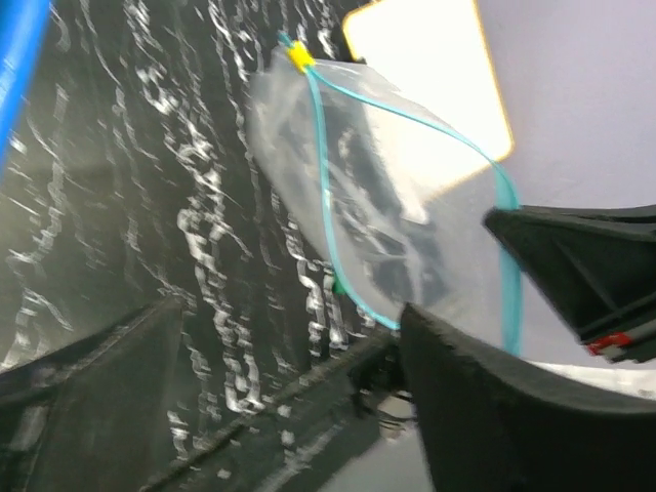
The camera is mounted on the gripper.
The distance from the camera to the point at (548, 388) is 7.6 cm.
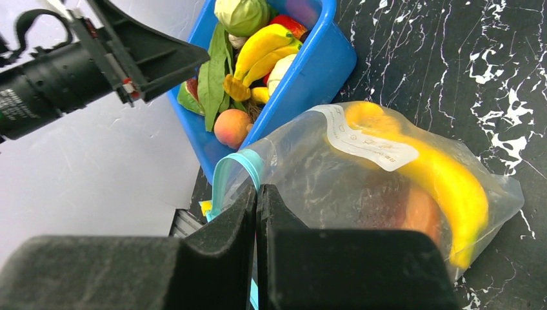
The distance from the camera to the point at (244, 66) is 51.9 cm.
